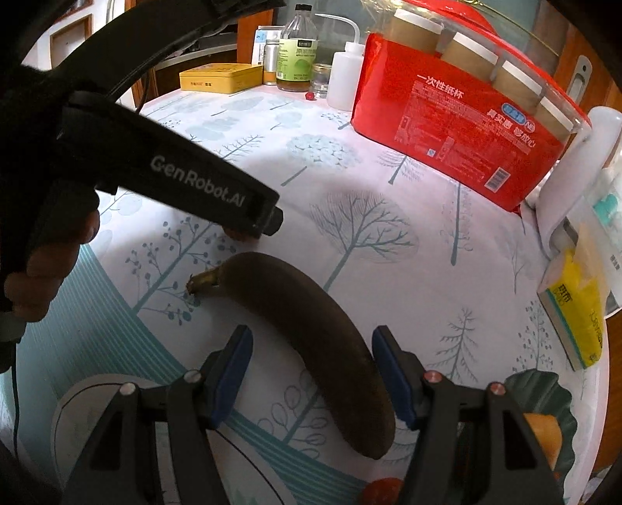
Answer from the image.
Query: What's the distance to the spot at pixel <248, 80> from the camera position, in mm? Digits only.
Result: 355
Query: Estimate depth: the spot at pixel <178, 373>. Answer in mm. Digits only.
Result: 114
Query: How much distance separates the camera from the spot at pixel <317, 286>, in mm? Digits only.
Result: 125
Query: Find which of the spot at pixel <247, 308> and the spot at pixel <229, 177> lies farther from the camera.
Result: spot at pixel <247, 308>
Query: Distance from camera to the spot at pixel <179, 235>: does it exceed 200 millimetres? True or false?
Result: false
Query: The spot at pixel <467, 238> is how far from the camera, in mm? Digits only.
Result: 205
